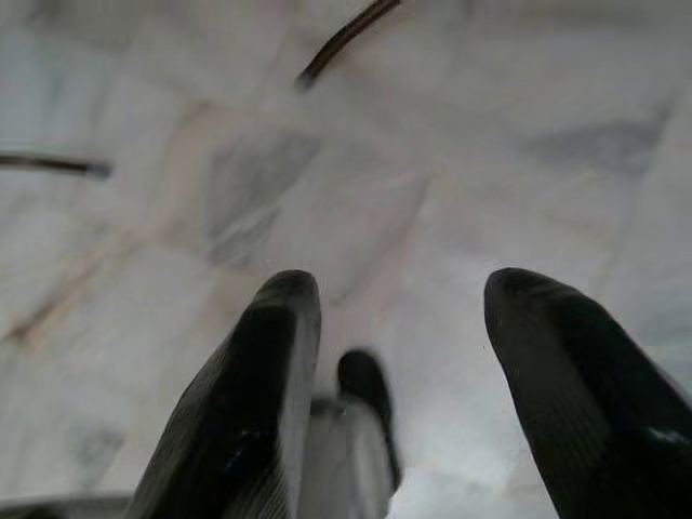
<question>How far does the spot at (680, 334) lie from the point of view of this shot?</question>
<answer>Around 57.4 cm</answer>
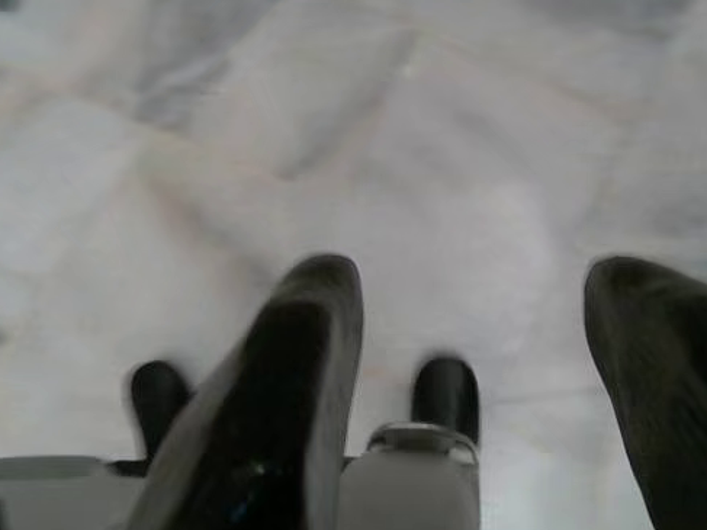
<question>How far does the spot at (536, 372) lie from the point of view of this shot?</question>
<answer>Around 60.1 cm</answer>
